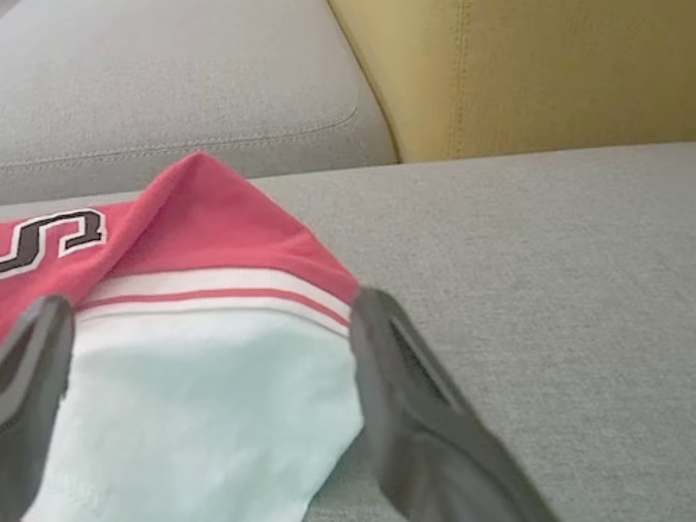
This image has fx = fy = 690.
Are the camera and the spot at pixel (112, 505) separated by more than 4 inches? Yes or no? yes
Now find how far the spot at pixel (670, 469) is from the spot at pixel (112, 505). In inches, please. 7.1 inches
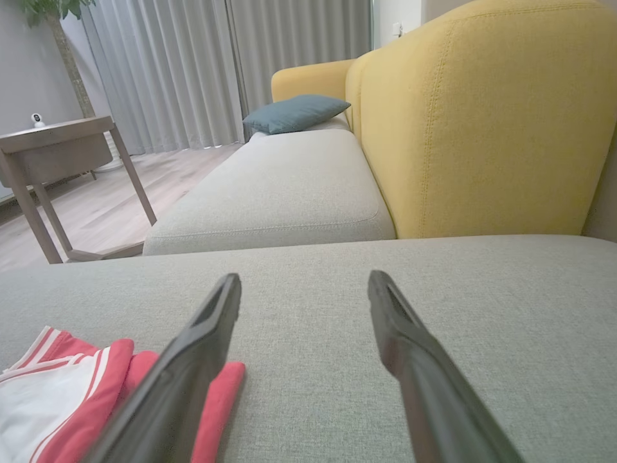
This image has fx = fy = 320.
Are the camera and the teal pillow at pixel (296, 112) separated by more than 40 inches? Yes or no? yes
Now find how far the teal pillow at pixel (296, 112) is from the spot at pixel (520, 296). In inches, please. 61.3 inches
